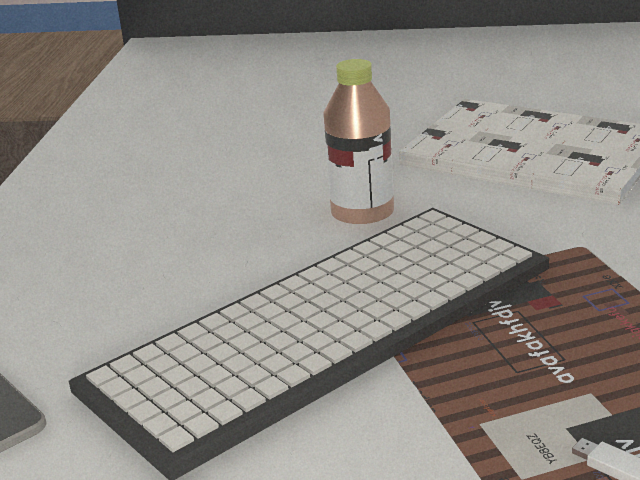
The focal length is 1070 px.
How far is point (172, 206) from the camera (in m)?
1.007
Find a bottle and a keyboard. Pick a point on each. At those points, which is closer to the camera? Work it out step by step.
Bottle: pixel (358, 147), depth ~ 91.2 cm
Keyboard: pixel (299, 338), depth ~ 76.2 cm
Compare the depths: 76.2 < 91.2
Answer: keyboard
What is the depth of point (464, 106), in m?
1.135
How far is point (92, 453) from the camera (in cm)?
69.3
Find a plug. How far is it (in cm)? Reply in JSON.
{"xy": [608, 459], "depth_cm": 64.0}
